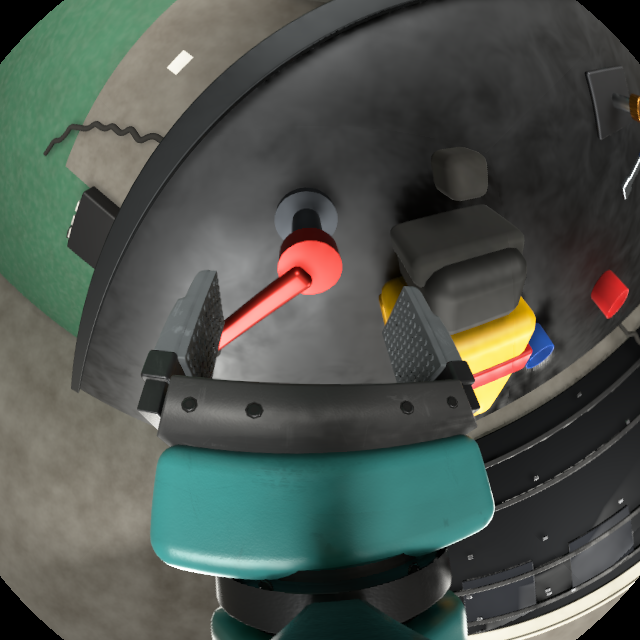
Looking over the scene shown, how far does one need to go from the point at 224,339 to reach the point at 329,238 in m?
0.097

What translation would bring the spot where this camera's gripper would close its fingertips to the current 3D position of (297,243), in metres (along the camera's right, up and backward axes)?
(-0.006, 0.031, 0.008)

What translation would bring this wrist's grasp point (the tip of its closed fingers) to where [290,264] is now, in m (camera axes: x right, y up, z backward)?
(-0.011, 0.022, -0.001)

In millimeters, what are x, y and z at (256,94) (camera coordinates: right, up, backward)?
(-44, 157, -117)

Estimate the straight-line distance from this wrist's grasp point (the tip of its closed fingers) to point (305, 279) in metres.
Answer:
0.014

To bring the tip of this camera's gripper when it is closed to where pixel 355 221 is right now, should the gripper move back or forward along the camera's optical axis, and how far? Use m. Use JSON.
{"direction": "forward", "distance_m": 0.068}

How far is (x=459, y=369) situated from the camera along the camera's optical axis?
0.087 m

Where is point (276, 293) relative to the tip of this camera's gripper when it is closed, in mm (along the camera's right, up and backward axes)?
(-19, 7, -7)

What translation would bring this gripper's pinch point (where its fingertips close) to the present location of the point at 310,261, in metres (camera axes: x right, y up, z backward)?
(0.000, 0.024, 0.000)

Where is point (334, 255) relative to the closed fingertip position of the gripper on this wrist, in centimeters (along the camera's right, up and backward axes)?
(1.3, 2.7, 0.1)

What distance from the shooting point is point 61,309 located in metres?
1.108

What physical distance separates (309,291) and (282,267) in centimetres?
2.3

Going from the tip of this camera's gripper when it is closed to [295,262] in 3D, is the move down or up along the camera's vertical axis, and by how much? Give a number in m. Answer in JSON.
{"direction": "up", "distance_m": 0.023}

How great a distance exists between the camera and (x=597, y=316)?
13.94 inches

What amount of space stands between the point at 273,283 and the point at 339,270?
3.8cm

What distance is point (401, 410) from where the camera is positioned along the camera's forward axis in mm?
66

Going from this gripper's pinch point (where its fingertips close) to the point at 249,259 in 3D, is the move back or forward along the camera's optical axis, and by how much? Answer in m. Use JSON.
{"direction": "forward", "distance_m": 0.087}

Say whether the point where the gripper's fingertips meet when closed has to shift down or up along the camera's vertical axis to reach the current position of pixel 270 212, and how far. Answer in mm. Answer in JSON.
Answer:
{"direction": "up", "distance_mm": 80}

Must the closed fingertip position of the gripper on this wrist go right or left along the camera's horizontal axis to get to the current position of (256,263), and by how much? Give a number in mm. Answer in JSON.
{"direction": "left", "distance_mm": 54}

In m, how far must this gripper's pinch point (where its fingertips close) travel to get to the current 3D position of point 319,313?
0.144
